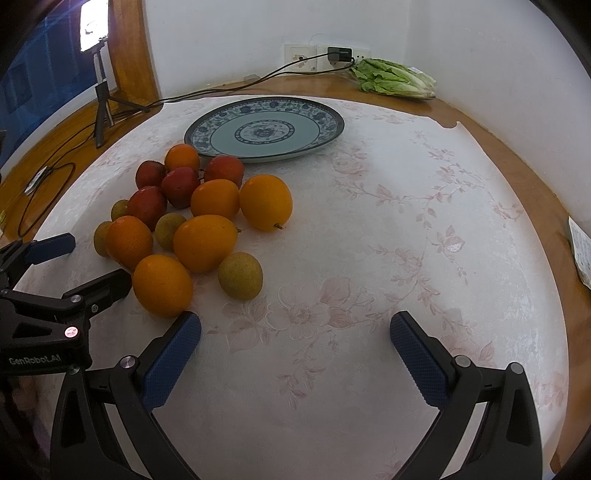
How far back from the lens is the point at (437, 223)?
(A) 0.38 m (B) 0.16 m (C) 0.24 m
B
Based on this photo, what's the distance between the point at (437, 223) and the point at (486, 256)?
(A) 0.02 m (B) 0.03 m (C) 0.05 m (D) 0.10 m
C
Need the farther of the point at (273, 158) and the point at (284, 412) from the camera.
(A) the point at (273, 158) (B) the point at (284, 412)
A
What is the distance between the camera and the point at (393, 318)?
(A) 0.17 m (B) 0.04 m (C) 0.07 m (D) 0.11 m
D
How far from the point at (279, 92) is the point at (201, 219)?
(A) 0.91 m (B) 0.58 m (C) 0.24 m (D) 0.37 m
D
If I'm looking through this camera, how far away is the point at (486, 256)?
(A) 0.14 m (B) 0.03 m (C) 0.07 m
A
